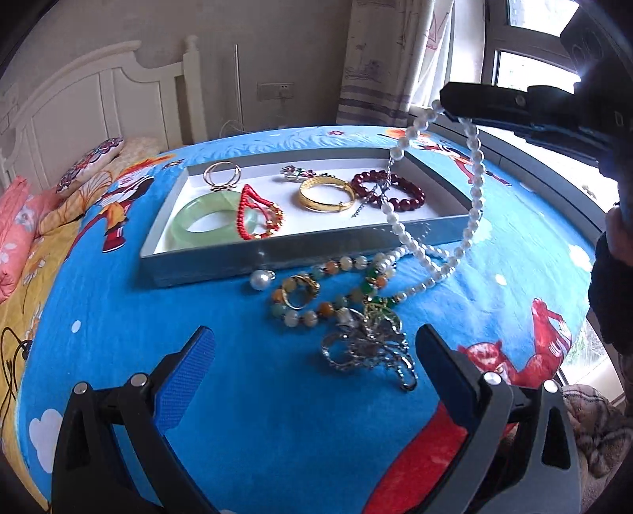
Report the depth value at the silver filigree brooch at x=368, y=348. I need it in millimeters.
The camera is 121 mm from the silver filigree brooch at x=368, y=348.
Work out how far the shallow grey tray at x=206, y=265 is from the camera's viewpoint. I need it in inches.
It's about 6.1 in away.
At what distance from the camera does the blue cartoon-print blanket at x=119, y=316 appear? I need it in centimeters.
13.7 cm, roughly.
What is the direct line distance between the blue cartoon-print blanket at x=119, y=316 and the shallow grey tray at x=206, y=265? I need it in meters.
Straight line: 0.086 m.
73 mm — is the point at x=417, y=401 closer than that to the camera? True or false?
False.
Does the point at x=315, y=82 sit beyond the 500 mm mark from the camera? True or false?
True.
